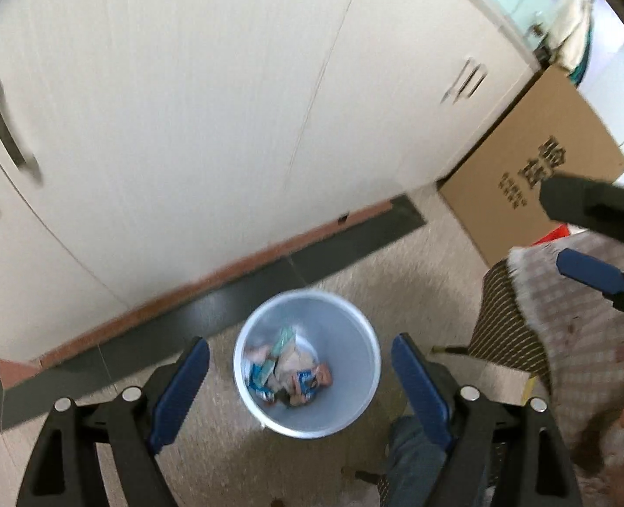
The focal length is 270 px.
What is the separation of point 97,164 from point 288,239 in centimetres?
56.1

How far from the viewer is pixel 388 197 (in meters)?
0.905

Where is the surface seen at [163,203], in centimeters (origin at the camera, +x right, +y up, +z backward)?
(-20.5, 7.2, -32.9)

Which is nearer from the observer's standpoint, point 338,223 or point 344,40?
point 344,40

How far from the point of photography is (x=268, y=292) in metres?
0.711

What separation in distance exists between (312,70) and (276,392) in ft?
2.034

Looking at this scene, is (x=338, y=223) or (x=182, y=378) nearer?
(x=182, y=378)

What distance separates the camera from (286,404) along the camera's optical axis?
556 mm

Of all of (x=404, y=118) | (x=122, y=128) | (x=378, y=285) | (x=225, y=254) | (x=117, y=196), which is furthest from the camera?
(x=378, y=285)

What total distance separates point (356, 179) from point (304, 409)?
54.4 centimetres

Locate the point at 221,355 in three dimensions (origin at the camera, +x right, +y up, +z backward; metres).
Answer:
(-0.224, -0.253, -0.605)

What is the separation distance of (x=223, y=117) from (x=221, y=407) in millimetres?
612

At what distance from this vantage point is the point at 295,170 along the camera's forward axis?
1.495ft

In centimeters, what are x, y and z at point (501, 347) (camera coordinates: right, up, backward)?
(33.5, -15.9, -36.4)

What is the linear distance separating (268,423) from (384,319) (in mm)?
520

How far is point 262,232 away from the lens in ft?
1.990

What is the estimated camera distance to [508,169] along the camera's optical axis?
796mm

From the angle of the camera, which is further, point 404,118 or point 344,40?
point 404,118

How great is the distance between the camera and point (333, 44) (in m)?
0.243

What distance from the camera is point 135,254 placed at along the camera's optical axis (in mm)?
376

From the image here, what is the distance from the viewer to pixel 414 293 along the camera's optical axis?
841 millimetres

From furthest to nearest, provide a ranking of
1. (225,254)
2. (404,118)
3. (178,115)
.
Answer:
(225,254), (404,118), (178,115)

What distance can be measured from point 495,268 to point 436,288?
1.564 feet
